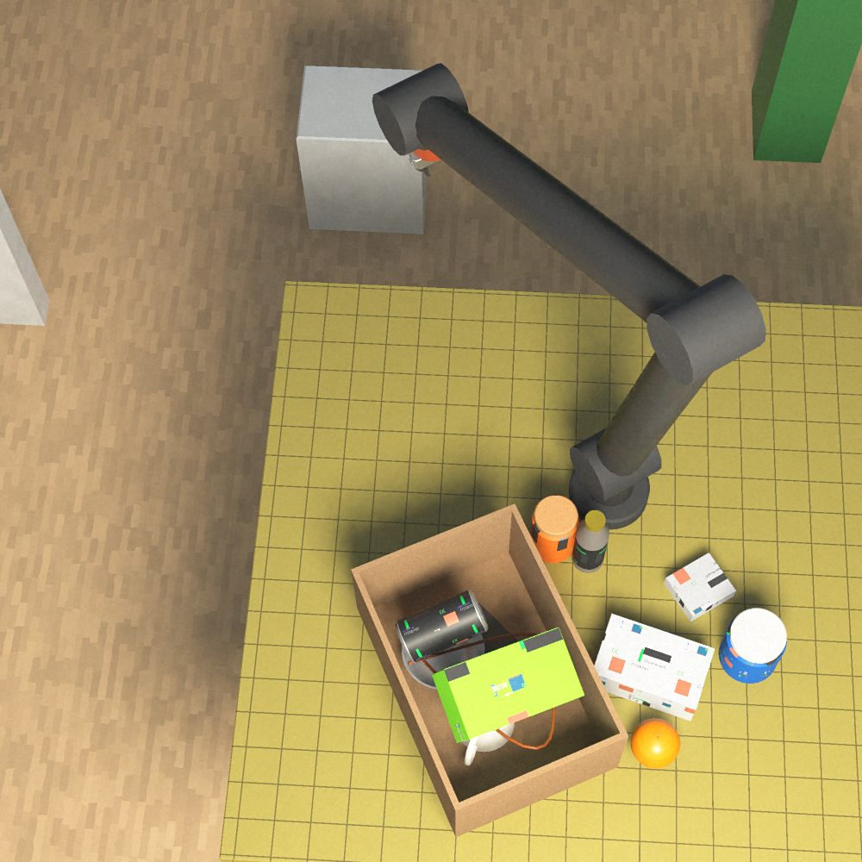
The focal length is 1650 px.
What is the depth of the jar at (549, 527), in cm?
245.7
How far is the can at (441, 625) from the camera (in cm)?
236.8
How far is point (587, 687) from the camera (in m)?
2.38
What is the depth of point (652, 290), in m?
1.97
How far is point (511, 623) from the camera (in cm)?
252.6
